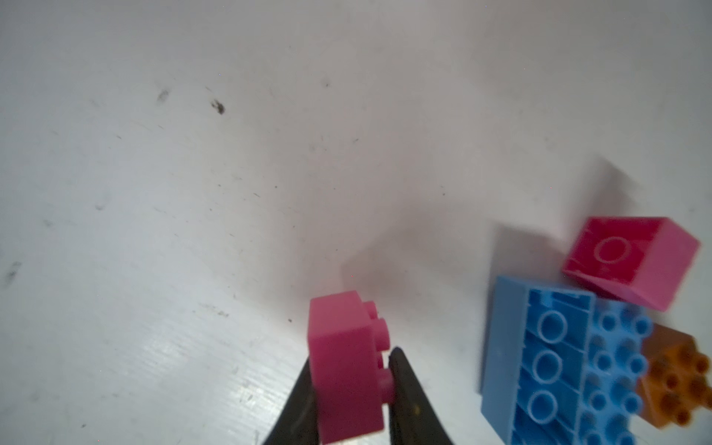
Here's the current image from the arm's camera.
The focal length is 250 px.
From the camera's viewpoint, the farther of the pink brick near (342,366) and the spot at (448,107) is the spot at (448,107).
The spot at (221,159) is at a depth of 4.4 inches.
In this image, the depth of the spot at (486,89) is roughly 4.9 inches.
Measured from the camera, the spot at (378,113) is 4.7 inches away.
